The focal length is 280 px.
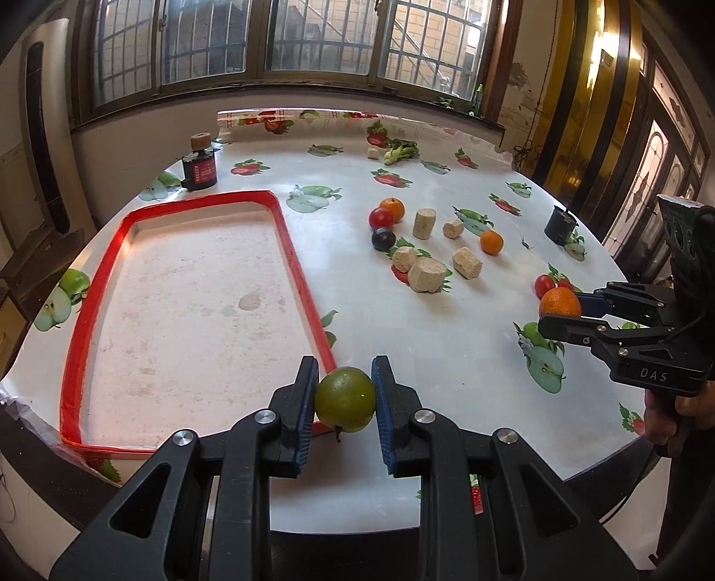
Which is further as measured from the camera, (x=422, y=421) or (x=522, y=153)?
(x=522, y=153)

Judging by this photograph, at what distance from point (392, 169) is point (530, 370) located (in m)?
0.458

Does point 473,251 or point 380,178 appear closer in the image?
point 473,251

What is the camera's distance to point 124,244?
0.834ft

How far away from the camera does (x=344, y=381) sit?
0.347ft

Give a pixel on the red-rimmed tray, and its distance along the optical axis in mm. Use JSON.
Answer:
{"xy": [201, 313], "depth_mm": 216}

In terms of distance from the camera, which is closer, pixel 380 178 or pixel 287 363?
pixel 287 363

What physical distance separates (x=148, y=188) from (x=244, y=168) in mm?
187

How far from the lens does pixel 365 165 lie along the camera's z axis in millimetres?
523

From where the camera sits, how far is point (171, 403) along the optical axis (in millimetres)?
155

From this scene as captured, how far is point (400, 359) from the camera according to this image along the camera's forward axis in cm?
21.6

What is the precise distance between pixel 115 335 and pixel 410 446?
247 mm

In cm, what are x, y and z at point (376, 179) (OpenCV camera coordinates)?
(5.9, -20.6, 46.9)

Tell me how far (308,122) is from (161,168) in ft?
4.214

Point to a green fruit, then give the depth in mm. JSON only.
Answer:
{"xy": [345, 399], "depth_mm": 101}

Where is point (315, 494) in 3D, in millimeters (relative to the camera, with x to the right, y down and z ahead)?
(-17, 123, 135)

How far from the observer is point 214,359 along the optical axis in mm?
188

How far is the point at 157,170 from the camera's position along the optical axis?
50.96 inches

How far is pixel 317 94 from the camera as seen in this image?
112.1cm
